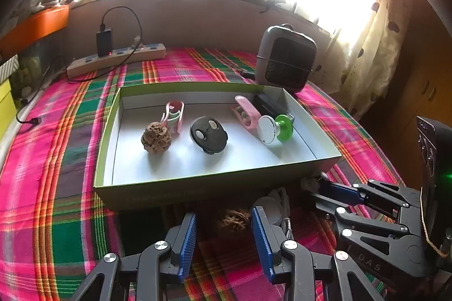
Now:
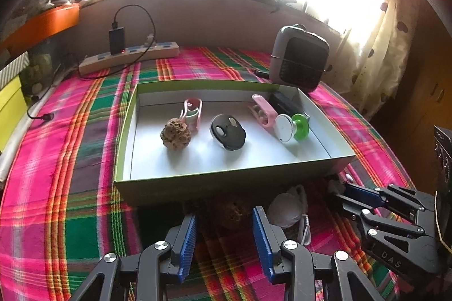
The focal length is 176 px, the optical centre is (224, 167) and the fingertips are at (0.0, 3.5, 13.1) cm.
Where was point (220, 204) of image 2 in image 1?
[201, 208]
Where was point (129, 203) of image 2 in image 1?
[110, 208]
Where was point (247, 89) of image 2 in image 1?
[231, 90]
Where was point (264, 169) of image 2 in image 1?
[245, 173]
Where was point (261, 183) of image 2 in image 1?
[241, 186]
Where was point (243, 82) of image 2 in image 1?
[228, 83]
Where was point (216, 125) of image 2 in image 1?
[196, 128]
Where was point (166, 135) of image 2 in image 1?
[146, 139]
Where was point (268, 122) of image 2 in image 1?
[250, 123]
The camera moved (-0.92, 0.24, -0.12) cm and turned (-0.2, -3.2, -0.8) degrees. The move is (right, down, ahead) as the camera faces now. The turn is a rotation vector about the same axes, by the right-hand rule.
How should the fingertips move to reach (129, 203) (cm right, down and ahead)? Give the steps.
Same point in image 1: (110, 208)
Lens distortion: too large to triangulate
Estimated depth ≈ 11.9 cm
Right of the camera ≈ -7.4 cm
Down from the camera ≈ 2.8 cm
From the fingertips = (right, down, depth) - fingertips = (-7.4, 2.8, 11.9) - (0.0, 3.5, 13.1) = (-7.4, -0.7, -1.2) cm
Between the fingers? no
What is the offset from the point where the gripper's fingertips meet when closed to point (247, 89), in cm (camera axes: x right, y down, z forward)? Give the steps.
Same point in image 1: (231, 90)
Lens distortion: small
Corrected for the turn = (231, 90) rotated by (0.2, 3.2, 0.8) degrees = (242, 89)
Parallax in x = 242 - 247 = -5 px, too small to triangulate
Estimated depth ≈ 22.5 cm
Right of the camera ≈ 3.2 cm
Down from the camera ≈ -10.8 cm
From the fingertips = (right, down, depth) - fingertips = (3.2, -10.8, 22.5) - (0.0, 3.5, 13.1) = (3.2, -14.3, 9.4) cm
Between the fingers? no
